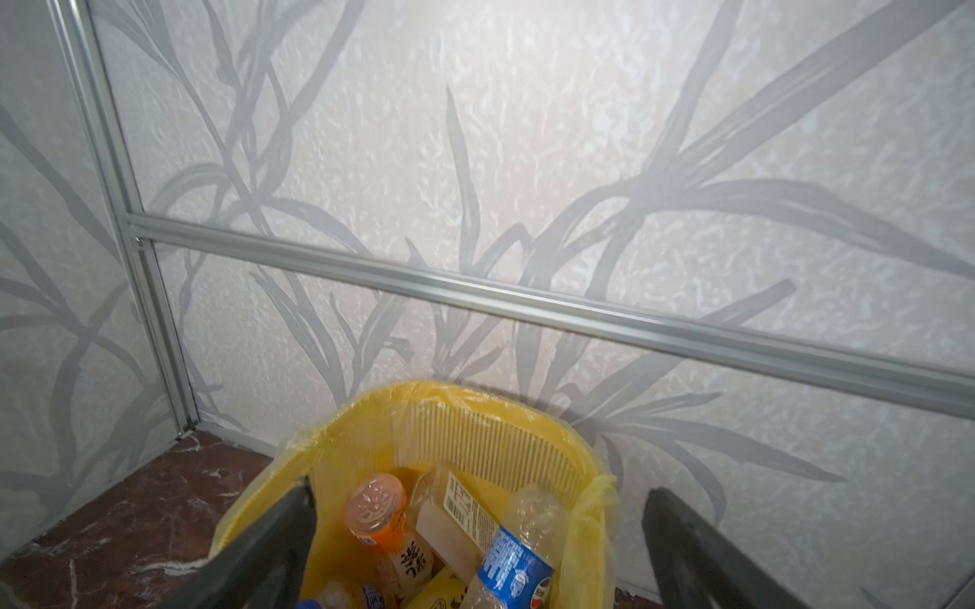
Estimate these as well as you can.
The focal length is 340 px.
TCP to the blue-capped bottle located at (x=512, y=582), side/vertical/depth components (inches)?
right by 1.3 inches / down by 9.3 inches / forward by 3.9 inches
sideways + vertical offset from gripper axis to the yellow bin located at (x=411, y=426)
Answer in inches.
left by 2.6 inches / down by 7.7 inches
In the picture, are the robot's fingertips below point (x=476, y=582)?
no
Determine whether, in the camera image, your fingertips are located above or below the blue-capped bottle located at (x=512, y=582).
above
